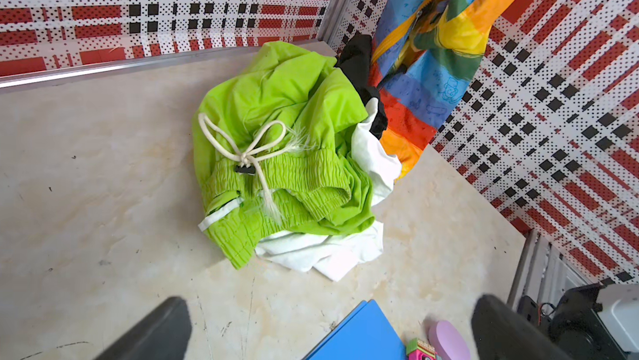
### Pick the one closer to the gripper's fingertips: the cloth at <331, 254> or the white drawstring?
The white drawstring.

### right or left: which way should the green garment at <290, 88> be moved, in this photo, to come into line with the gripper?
Right.

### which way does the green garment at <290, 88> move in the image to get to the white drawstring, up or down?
Down.

